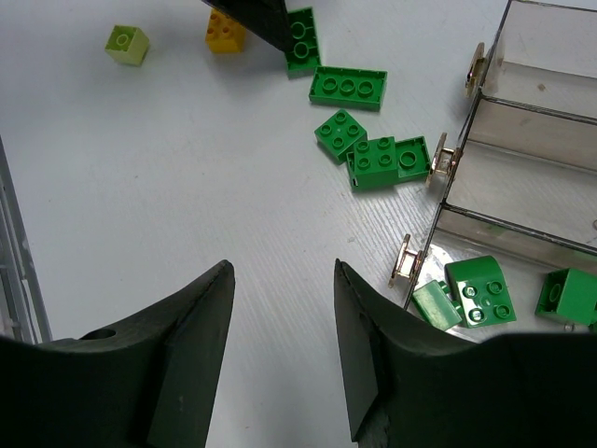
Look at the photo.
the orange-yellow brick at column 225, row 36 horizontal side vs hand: Left.
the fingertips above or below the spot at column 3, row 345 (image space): Above.
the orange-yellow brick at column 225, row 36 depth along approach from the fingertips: 0.283m.
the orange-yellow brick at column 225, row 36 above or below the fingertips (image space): Above.
